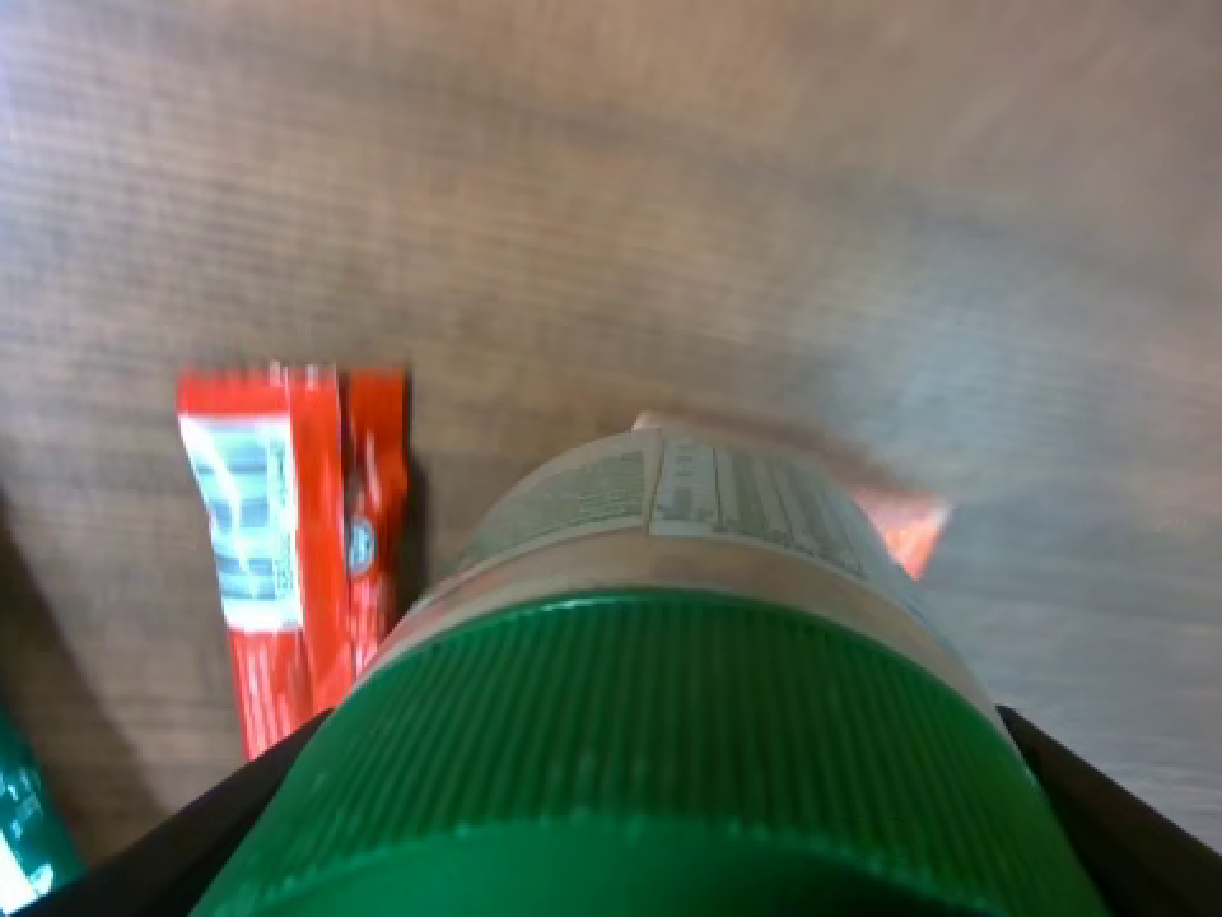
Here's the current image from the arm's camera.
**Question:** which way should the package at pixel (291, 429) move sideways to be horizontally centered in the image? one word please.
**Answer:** Right.

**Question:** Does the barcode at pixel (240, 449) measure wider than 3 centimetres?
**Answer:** No.

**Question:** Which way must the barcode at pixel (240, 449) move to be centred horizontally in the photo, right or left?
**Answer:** Right.

